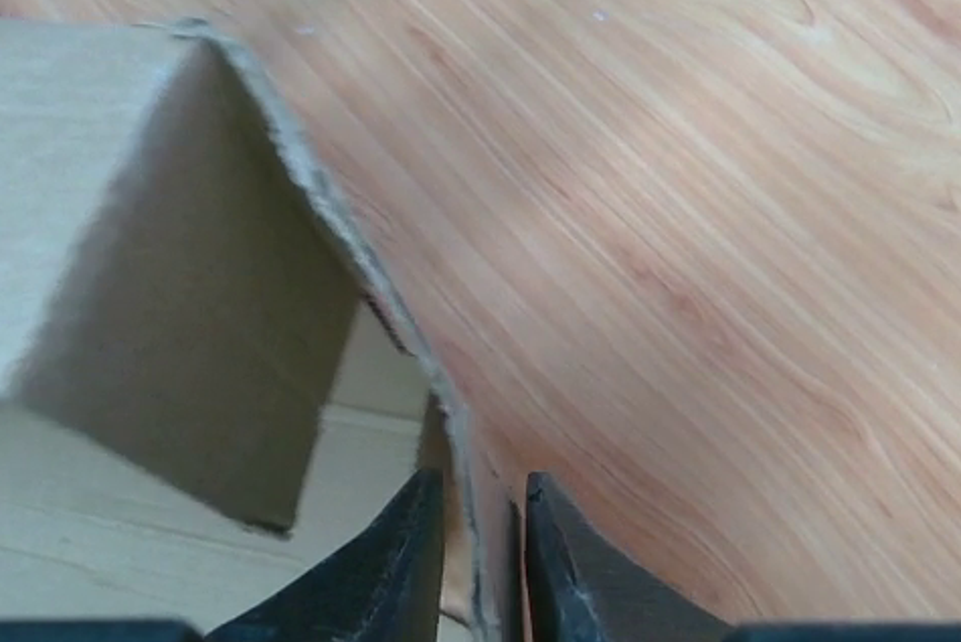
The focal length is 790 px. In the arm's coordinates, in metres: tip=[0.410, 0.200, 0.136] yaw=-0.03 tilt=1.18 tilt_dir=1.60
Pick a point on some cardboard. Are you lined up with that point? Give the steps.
Cardboard: at (71, 246)
Going straight down, the gripper lands at: (518, 551)
Error right in the picture ≈ -0.045 m
Error up in the picture ≈ 0.025 m
Picture right, in the arm's axes = (cos(yaw), sin(yaw)) = (cos(-0.03), sin(-0.03)) = (1.000, -0.030)
Picture up, in the arm's axes = (-sin(yaw), cos(yaw)) = (0.030, 1.000)
Move = error right × picture right + error up × picture up = -0.045 × (1.000, -0.030) + 0.025 × (0.030, 1.000) = (-0.044, 0.026) m
Goal = tip + move = (0.410, 0.200) + (-0.044, 0.026) = (0.366, 0.226) m
Length of the move = √((-0.044)² + 0.026²) = 0.051 m
Lined up (within 0.02 m)? 0.051 ≥ 0.02, so no
